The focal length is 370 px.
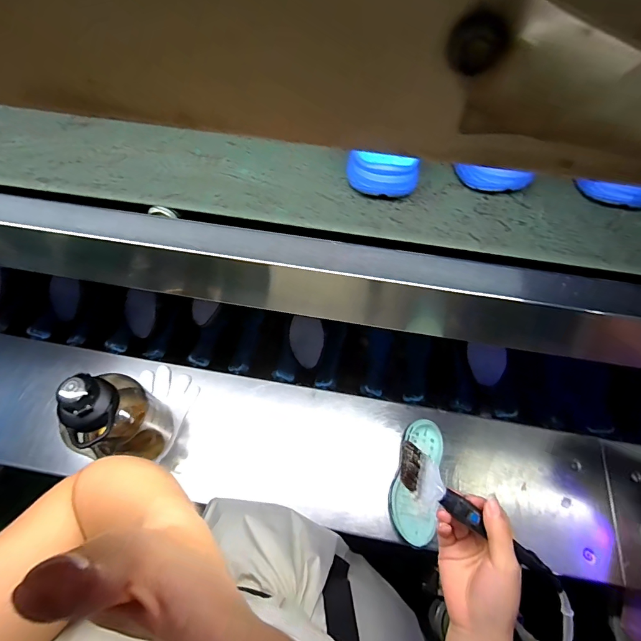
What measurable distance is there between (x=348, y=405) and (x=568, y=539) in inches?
17.39

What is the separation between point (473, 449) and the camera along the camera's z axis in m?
0.695

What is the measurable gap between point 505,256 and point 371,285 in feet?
1.257

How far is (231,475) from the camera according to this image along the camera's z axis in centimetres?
68.4

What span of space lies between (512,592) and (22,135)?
2.338ft

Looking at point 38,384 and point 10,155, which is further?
point 38,384

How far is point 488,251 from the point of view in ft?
1.258

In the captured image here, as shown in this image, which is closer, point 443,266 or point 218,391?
point 443,266

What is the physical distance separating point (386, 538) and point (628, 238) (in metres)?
0.548

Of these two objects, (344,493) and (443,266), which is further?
(344,493)

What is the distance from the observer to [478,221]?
404mm

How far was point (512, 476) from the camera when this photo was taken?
2.221ft

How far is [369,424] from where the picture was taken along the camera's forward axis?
0.692 m

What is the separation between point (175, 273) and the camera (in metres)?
0.648

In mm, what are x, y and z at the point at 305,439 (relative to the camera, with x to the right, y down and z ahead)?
(-29, 222, 691)

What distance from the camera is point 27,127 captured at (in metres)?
0.465

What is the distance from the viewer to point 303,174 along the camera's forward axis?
1.419 ft

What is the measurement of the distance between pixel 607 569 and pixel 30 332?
1.200 meters

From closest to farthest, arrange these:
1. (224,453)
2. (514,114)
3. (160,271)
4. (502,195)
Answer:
(514,114), (502,195), (160,271), (224,453)

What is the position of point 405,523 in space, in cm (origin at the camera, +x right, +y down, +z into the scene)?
(14.1, 33.7, 61.4)

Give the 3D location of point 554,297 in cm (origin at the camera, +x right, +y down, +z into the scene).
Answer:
(22.3, -2.2, 35.2)

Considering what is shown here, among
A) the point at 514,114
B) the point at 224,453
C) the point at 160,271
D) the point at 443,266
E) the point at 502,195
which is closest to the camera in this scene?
the point at 514,114

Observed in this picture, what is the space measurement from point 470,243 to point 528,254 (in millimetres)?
59
